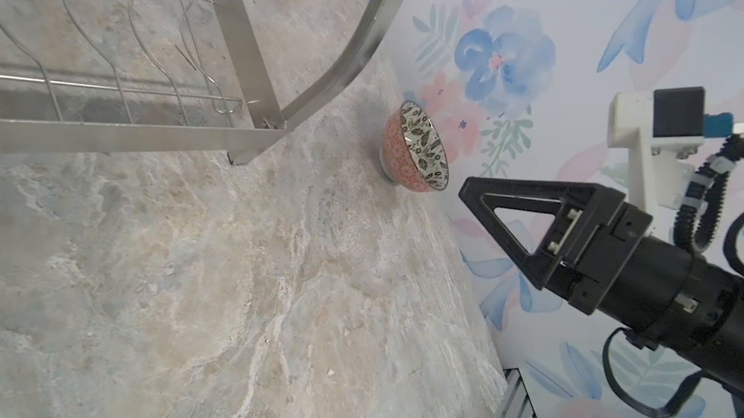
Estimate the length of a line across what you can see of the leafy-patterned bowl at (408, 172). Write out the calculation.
True span ≈ 9.9 cm
Edges: (396, 111), (424, 192)
Span in the image = √((424 - 396)² + (192 - 111)²) = 86 px
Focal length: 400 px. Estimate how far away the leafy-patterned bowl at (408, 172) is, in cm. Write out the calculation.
Depth = focal length · true span / span in the image = 400 · 9.9 / 86 = 46.0 cm
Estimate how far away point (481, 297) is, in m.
0.686
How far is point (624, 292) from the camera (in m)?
0.247
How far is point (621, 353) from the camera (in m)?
0.573
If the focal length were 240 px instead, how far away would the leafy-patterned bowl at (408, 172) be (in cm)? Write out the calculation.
Depth = focal length · true span / span in the image = 240 · 9.9 / 86 = 27.6 cm
